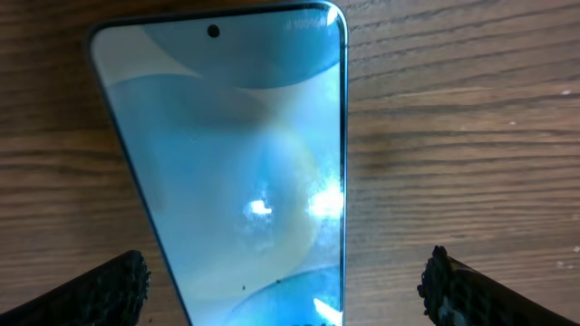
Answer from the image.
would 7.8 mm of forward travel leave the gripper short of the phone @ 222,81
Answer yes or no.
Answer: Yes.
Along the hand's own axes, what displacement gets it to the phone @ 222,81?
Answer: Left: 0.019 m, up: 0.056 m and forward: 0.019 m.
